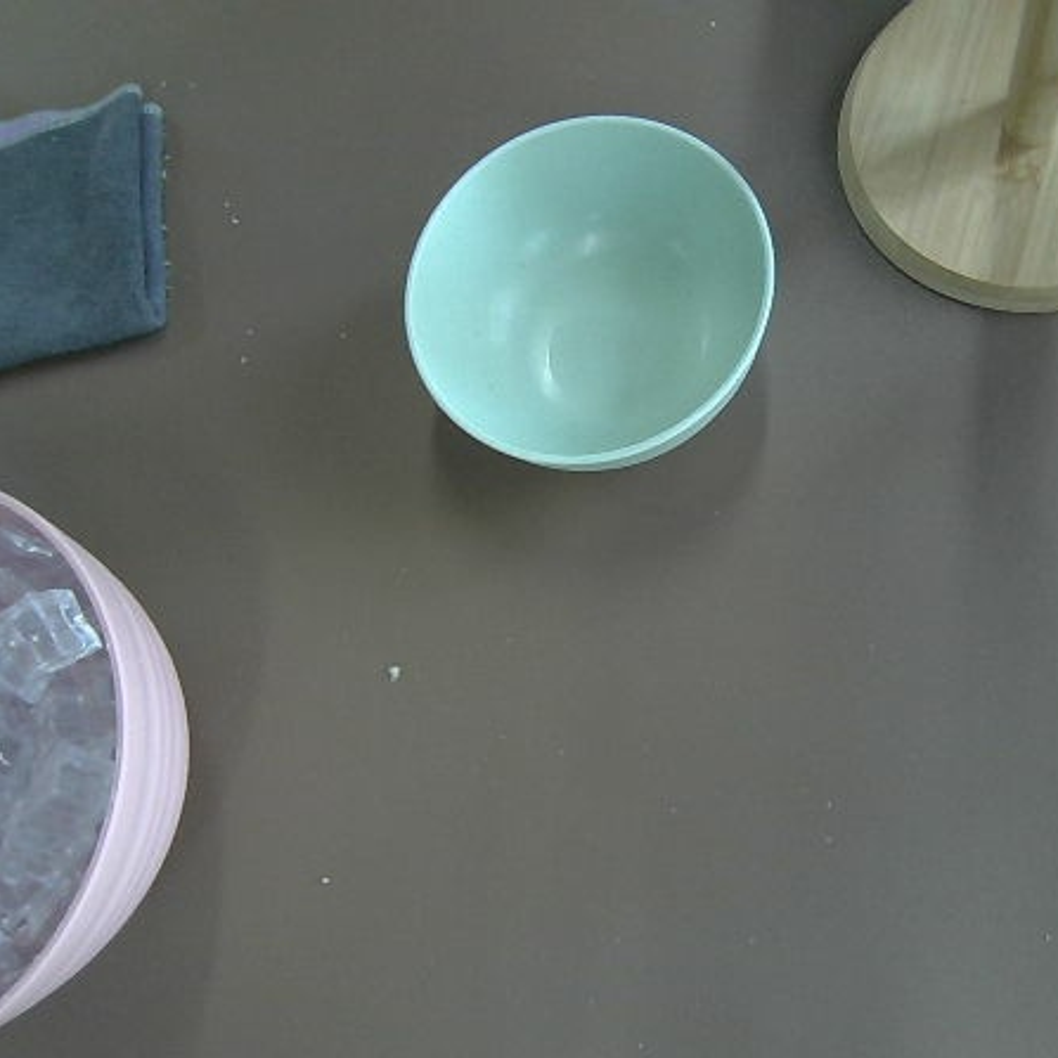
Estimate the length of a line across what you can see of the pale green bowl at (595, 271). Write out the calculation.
Actual size ≈ 13.3 cm
Edge pixels: (408, 292), (772, 292)
Size in pixels = 772 − 408 = 364 px
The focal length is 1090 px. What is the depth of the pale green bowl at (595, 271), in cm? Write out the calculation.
Distance = focal length × actual size / size in pixels = 1090 × 13.3 / 364 = 39.8 cm
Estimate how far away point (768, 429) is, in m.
0.43
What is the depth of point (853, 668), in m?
0.40
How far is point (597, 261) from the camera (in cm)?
43.7
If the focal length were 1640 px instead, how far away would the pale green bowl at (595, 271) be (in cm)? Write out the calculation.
Distance = focal length × actual size / size in pixels = 1640 × 13.3 / 364 = 59.9 cm
